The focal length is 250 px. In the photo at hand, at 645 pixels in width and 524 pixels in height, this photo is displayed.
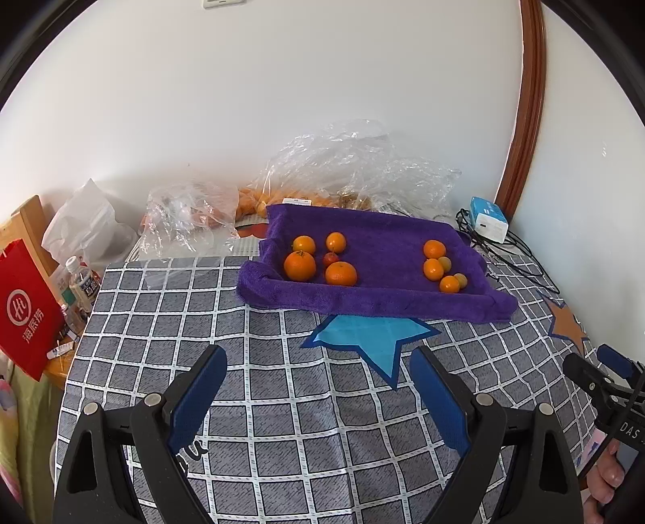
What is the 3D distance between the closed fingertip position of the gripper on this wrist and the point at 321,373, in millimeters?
126

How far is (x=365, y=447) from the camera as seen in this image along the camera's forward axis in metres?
0.18

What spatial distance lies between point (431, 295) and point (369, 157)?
0.34 meters

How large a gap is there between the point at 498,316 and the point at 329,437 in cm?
29.3

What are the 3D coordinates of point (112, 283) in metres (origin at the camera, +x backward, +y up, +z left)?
(-0.285, -0.005, 0.320)

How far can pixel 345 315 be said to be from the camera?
30.4 cm

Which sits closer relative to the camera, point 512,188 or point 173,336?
point 173,336

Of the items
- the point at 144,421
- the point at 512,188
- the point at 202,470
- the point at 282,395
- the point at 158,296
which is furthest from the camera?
the point at 512,188

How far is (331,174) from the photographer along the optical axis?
0.48 m

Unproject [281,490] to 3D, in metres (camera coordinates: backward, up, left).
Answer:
(-0.150, -0.175, 0.031)

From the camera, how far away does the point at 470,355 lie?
262 mm

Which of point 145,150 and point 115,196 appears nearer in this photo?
point 145,150

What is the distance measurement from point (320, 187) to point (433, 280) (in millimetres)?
289

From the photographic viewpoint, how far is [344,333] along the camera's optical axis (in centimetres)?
28.3

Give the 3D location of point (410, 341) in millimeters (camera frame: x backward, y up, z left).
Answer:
(-281, -74, -110)

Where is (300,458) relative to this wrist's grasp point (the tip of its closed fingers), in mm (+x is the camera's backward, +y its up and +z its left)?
(-42, -118, 15)

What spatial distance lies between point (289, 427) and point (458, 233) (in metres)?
0.47

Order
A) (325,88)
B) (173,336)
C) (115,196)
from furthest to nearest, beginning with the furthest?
1. (115,196)
2. (325,88)
3. (173,336)

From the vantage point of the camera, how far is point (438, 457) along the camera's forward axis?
17.1 centimetres

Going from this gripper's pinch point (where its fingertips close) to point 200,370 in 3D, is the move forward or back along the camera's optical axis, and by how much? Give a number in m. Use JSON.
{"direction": "back", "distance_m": 0.049}

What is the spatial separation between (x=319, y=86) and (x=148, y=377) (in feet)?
1.86

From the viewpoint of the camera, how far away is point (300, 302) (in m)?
0.30

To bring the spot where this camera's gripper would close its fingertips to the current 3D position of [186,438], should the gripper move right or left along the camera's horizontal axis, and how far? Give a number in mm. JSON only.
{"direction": "left", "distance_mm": 44}

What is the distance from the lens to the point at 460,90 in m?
0.40

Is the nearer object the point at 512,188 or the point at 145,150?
the point at 145,150

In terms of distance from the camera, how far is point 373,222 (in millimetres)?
443

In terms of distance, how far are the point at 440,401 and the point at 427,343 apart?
225 millimetres
